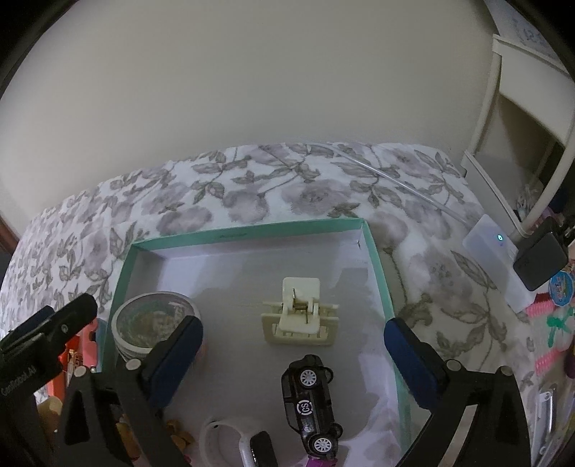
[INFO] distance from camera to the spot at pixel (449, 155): 324 mm.
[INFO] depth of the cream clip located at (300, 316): 126 mm.
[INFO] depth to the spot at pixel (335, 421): 120 mm.
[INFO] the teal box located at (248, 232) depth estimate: 190 mm.
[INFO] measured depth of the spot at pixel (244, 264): 196 mm.
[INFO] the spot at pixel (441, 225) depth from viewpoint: 212 mm.
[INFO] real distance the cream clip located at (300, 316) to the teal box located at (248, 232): 95 mm.
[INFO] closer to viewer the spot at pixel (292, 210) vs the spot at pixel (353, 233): The spot at pixel (353, 233).
